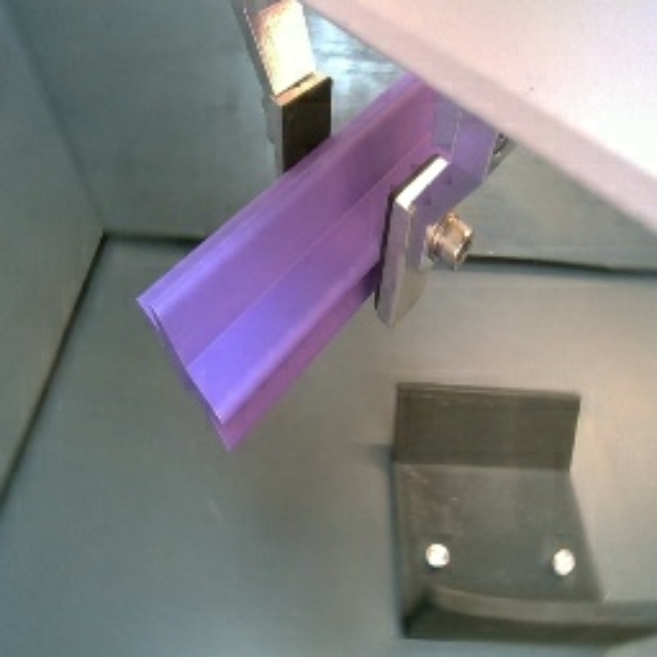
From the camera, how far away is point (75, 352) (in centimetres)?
30.6

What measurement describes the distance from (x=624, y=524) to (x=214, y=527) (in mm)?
265

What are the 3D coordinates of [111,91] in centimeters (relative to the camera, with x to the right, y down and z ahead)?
(-17.9, -15.4, 34.1)

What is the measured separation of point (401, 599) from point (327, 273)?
0.558 feet

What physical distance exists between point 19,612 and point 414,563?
22.8 cm

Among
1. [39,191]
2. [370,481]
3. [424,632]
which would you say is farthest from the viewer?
[39,191]

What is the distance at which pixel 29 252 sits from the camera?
0.979 ft

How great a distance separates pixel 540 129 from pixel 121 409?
0.293 m

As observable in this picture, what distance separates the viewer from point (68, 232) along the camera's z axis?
12.85 inches

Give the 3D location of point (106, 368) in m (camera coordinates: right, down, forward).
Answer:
(-0.161, 0.021, 0.301)

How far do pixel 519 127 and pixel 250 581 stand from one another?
0.233 metres

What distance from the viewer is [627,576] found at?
245mm

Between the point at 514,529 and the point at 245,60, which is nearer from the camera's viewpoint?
the point at 514,529

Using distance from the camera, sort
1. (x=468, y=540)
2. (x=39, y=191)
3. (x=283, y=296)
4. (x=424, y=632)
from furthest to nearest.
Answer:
(x=39, y=191) → (x=468, y=540) → (x=424, y=632) → (x=283, y=296)

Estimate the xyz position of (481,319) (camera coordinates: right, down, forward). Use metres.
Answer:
(0.134, -0.007, 0.334)

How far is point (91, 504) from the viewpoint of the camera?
255 mm

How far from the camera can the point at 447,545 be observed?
0.799 feet

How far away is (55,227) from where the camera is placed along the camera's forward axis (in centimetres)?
31.9

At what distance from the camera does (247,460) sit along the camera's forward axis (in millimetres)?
272

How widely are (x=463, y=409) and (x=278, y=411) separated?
4.98 inches

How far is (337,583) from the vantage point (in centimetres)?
23.9

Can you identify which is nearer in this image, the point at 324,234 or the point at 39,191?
the point at 324,234
